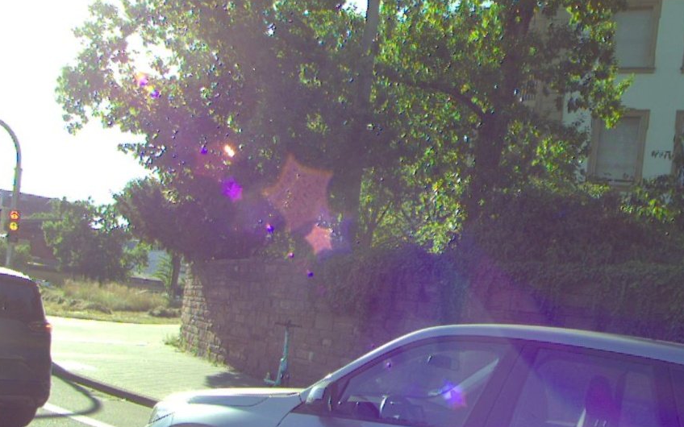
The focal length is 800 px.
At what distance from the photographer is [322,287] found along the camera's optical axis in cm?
1452

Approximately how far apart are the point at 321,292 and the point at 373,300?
1522mm

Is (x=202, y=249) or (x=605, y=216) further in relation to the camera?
(x=202, y=249)

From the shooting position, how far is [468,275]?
466 inches

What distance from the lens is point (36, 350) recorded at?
7.70 metres

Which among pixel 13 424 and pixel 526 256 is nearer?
pixel 13 424

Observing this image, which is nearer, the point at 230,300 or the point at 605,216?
the point at 605,216

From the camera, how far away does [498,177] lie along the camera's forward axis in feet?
60.4

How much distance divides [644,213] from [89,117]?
34.9 feet

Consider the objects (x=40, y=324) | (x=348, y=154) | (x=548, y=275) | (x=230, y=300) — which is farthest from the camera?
(x=230, y=300)

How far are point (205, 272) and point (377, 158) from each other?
7.23 m

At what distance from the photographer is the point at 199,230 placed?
1949 centimetres

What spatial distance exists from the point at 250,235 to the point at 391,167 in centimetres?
710

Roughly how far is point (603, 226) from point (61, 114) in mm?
10251

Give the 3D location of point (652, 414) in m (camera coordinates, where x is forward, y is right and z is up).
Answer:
(3.07, 1.23, -0.76)

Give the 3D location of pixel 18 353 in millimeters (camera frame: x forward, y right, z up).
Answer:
(7488, -3067, -1282)

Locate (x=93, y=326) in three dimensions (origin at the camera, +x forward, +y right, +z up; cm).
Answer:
(2787, -877, -385)

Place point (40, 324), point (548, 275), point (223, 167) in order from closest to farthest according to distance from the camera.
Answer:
point (40, 324)
point (548, 275)
point (223, 167)

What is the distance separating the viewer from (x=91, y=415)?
10.0 meters

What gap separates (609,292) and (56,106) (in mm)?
10706

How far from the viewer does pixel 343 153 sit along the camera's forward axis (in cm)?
1442

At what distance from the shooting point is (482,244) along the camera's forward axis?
40.6 ft

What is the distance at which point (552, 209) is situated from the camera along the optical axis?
1164 cm
